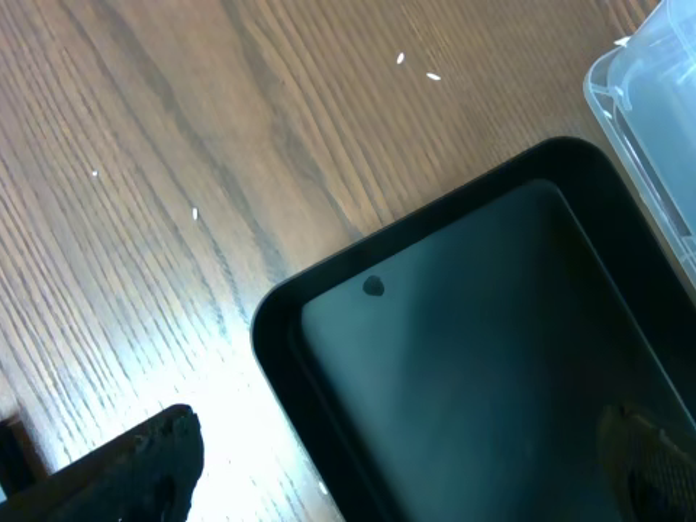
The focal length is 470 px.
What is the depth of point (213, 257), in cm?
25.2
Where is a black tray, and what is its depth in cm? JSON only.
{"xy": [502, 318], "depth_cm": 25.5}
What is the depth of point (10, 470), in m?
0.23
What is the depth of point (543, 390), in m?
0.25
